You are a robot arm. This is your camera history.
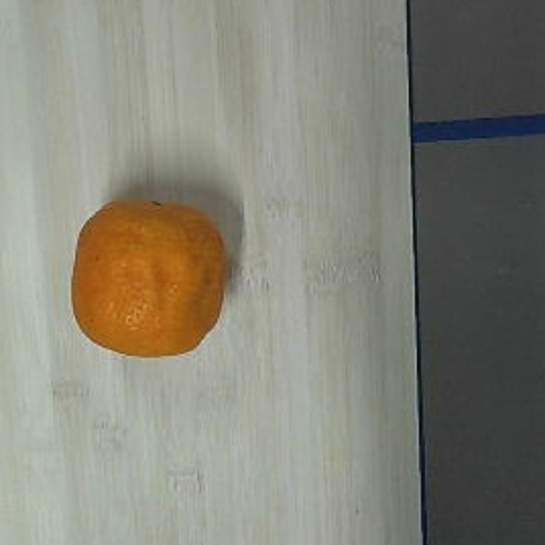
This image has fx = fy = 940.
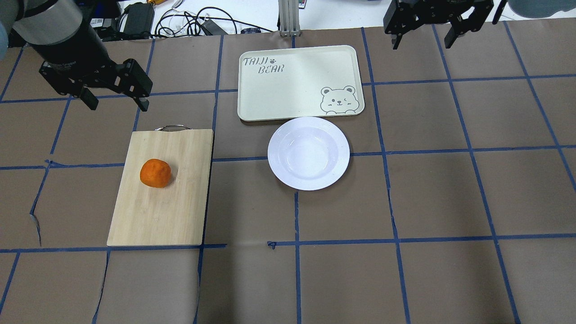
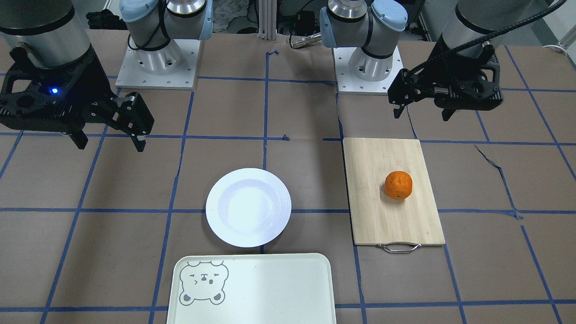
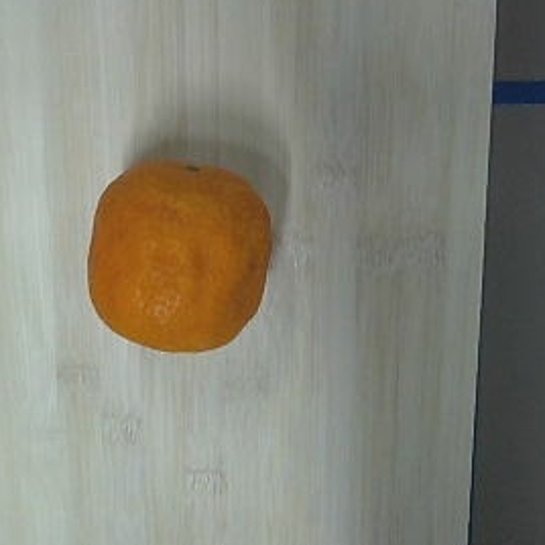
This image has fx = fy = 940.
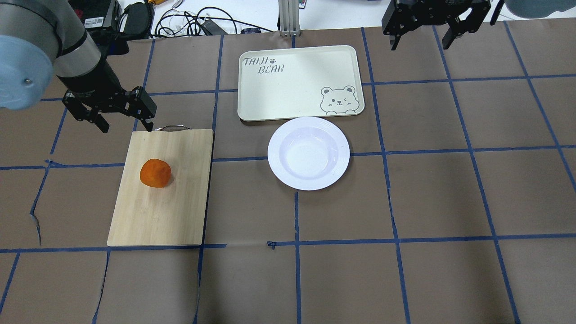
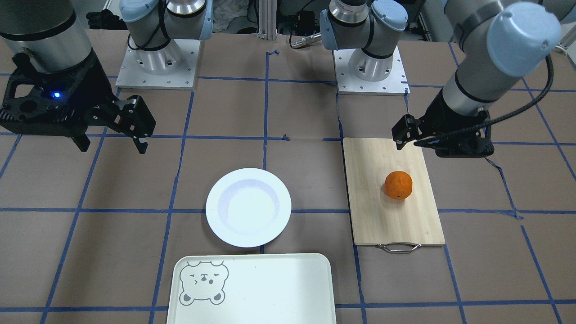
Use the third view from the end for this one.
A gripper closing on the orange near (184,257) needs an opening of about 2.7 inches.
